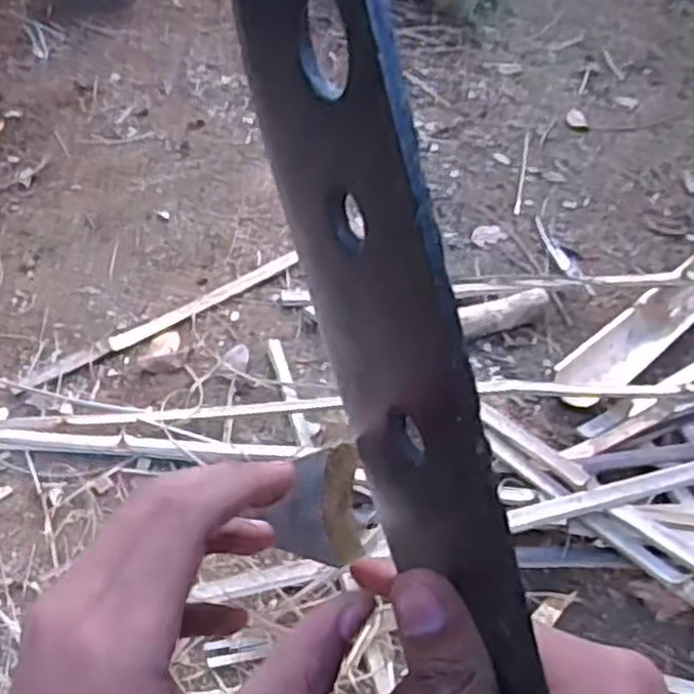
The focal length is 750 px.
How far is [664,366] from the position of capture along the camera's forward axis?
1.519m

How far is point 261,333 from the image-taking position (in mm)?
1396

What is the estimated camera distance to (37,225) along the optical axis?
153.3 centimetres

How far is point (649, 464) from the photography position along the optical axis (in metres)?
1.248

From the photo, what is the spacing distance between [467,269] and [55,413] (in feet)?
2.893

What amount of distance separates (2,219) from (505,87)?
55.34 inches

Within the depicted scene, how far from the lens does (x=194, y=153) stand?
180.0 centimetres

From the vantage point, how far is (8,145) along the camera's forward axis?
1.744 metres

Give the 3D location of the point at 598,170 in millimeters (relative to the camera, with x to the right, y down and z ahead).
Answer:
(567, -379, 2084)

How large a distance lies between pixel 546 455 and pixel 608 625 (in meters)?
0.259

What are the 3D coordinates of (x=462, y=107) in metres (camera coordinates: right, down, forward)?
(0.260, -0.569, 2.195)

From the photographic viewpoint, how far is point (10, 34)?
6.756 feet

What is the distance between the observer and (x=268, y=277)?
1.505m

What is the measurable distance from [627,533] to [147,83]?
1.608m

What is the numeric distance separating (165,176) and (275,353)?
582 mm

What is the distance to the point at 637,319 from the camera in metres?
1.586

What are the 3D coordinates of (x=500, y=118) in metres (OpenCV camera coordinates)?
(0.354, -0.536, 2.194)
